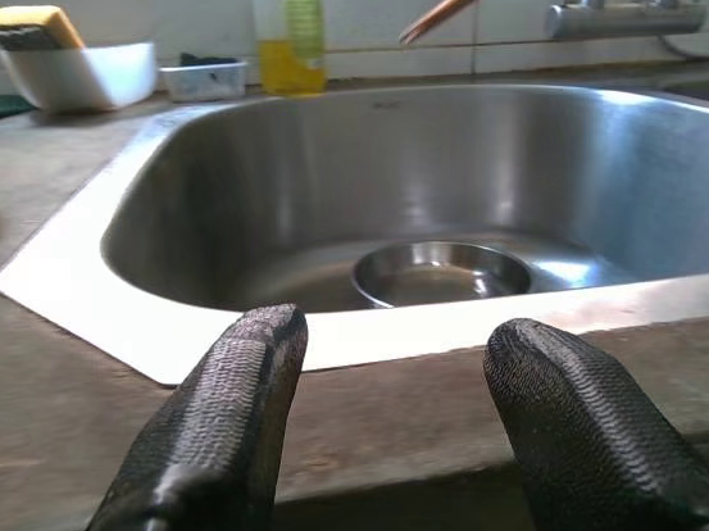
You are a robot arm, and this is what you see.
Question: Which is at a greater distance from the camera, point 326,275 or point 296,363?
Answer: Point 326,275.

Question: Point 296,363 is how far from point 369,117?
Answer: About 19.8 inches.

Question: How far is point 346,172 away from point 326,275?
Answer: About 4.6 inches.

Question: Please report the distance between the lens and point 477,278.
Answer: About 22.0 inches.

